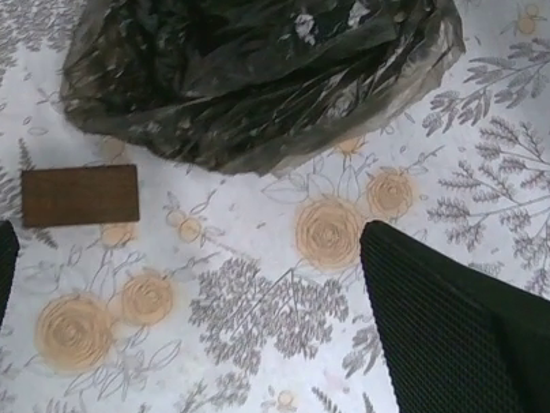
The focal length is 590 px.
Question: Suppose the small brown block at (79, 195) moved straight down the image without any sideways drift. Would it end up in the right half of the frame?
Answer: no

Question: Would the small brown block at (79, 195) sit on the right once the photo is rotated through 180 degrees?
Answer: yes

